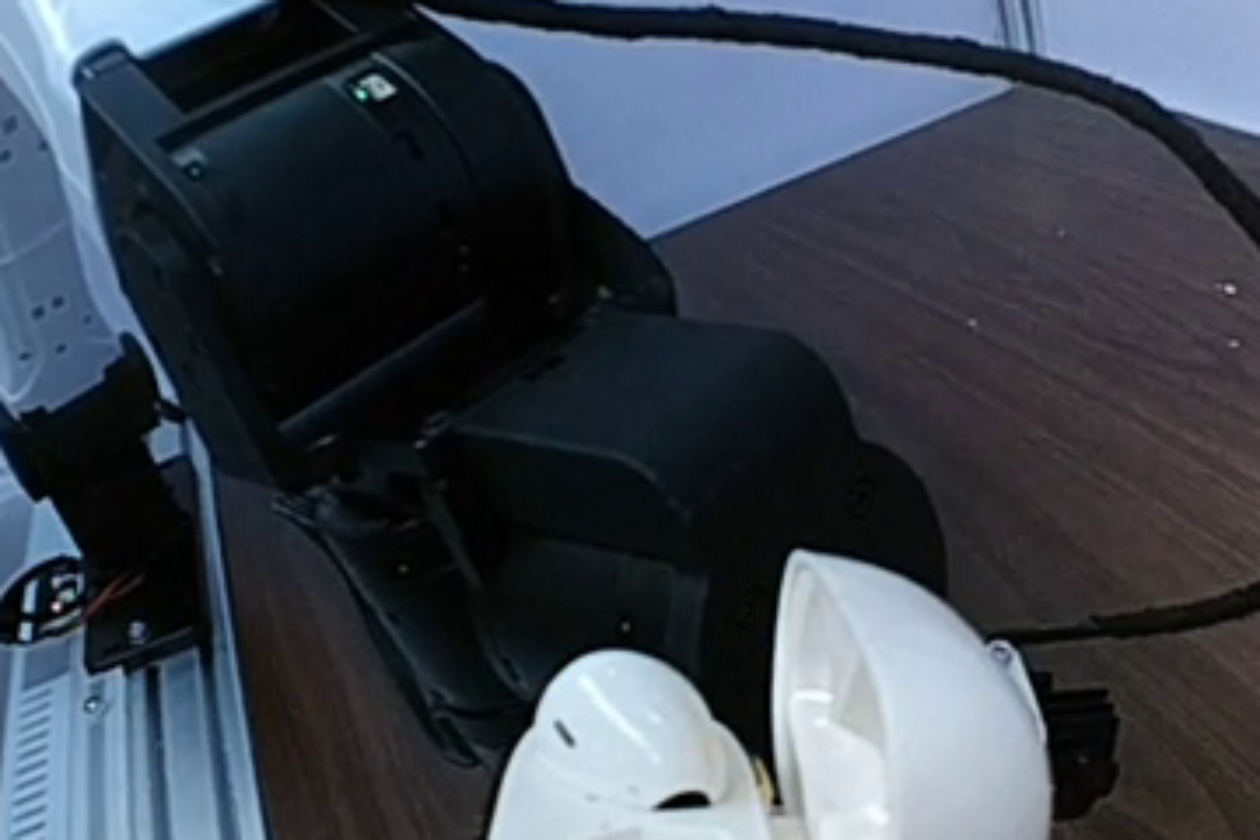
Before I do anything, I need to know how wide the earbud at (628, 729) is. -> 15 millimetres
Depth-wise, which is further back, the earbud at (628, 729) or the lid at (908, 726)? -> the earbud
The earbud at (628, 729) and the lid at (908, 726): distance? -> 28 millimetres
